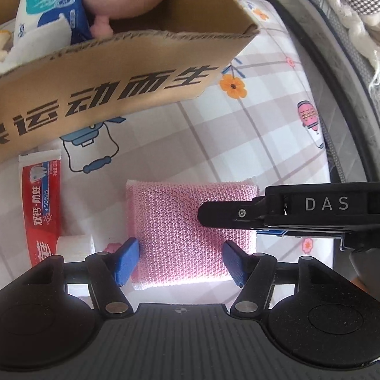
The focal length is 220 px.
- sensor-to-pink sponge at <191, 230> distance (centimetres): 14.8
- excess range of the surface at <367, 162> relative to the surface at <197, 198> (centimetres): 28.1
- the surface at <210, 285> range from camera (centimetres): 19.6
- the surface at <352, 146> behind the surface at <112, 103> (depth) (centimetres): 32.2
